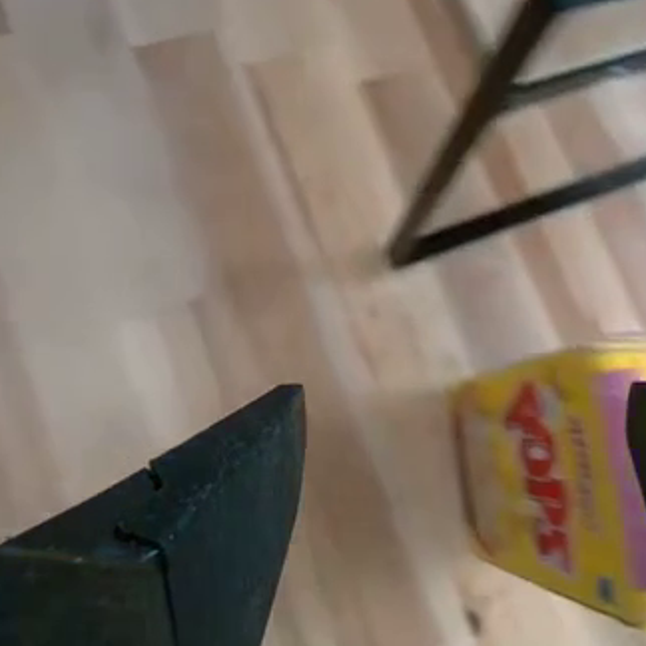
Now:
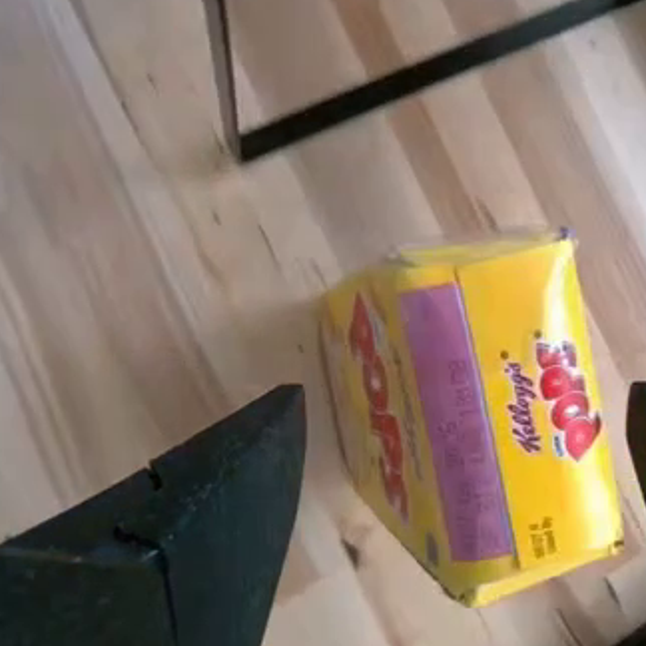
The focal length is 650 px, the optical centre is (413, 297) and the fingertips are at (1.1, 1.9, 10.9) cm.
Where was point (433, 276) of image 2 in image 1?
[619, 361]
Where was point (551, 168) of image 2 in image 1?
out of view
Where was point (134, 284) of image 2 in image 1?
[302, 364]
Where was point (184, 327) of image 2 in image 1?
[341, 406]
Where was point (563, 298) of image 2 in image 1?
out of view
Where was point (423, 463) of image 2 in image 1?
[602, 515]
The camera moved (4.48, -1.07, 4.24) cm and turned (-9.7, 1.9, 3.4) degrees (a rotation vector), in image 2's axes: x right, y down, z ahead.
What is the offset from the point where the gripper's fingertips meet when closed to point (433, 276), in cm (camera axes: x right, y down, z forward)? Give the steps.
Same point in image 1: (619, 361)
Lens distortion: small
With the camera's turn undone = (619, 361) rotated by (9.7, -1.9, -3.4) degrees = (595, 239)
Disparity in x = 595 - 433 = 162 px
Pixels from centre = 595 - 413 = 182 px
Depth = (focal length * move right - pixels from centre * move ahead) / disparity = (650 * 4.48 - 182 * 4.24) / 162 = (2912 - 771.68) / 162 = 2140.32 / 162 = 13.2 cm
Right of the camera = (x - centre x) * depth / focal length = (433 - 413) * 13.2 / 650 = 0.4 cm
Down from the camera = (y - centre y) * depth / focal length = (276 - 297) * 13.2 / 650 = -0.4 cm
From the fingertips = (right, down, depth) - fingertips = (0.4, -0.4, 13.2) - (1.1, 1.9, 10.9) = (-0.7, -2.3, 2.3) cm
Would the fingertips close on that exact spot? no
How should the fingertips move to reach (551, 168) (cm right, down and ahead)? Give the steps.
Same point in image 1: out of view, so can't triangulate
Depth ~ 27.6 cm
Right of the camera = (x - centre x) * depth / focal length = (551 - 413) * 27.6 / 650 = 5.9 cm
Down from the camera = (y - centre y) * depth / focal length = (168 - 297) * 27.6 / 650 = -5.5 cm
From the fingertips = (right, down, depth) - fingertips = (5.9, -5.5, 27.6) - (1.1, 1.9, 10.9) = (4.8, -7.4, 16.7) cm
Would the fingertips close on that exact spot? no
